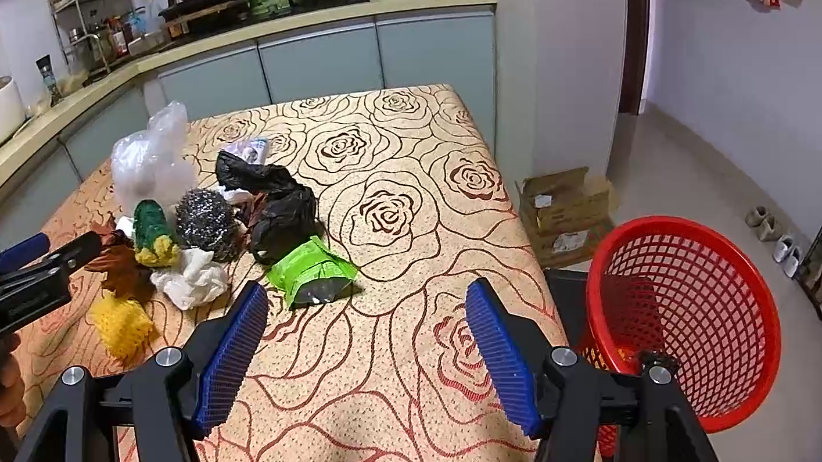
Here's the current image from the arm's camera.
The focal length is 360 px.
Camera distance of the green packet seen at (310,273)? 9.2 in
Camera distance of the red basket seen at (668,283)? 10.5 in
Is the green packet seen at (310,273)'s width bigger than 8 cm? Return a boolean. false
